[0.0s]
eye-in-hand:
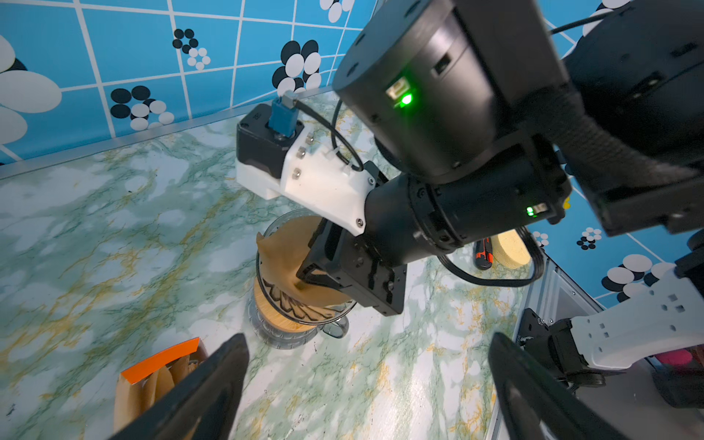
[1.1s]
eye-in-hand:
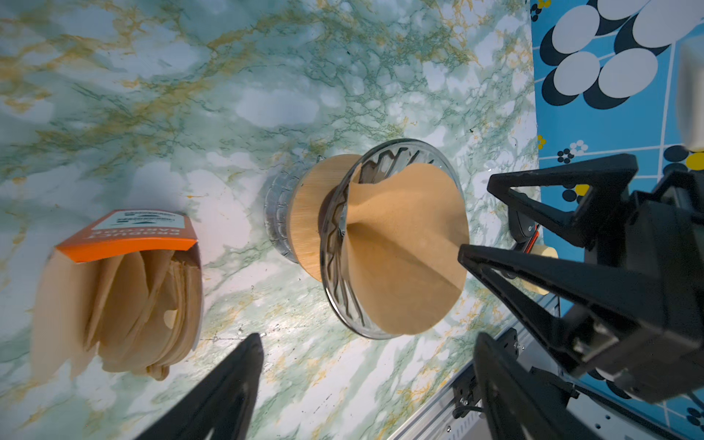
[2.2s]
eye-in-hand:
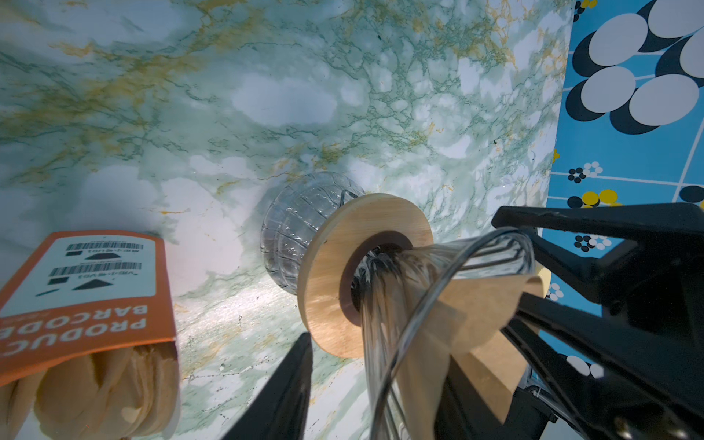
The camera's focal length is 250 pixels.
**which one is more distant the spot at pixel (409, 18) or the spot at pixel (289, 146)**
The spot at pixel (409, 18)

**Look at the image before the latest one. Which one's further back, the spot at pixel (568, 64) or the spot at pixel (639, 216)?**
The spot at pixel (568, 64)

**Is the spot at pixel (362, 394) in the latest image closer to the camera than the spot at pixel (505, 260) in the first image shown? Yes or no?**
Yes

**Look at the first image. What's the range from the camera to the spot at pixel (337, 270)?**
14.5 cm

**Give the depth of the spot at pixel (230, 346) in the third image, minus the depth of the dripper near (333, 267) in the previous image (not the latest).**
10.0 cm

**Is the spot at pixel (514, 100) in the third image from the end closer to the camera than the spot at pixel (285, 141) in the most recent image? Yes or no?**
Yes

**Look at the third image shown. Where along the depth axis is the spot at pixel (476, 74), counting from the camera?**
33.3 cm

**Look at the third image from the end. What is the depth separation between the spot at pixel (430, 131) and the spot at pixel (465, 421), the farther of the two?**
29.1 cm

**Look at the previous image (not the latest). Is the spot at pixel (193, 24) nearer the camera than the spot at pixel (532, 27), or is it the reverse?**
The spot at pixel (193, 24)

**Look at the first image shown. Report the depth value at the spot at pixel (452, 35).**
7.7 cm

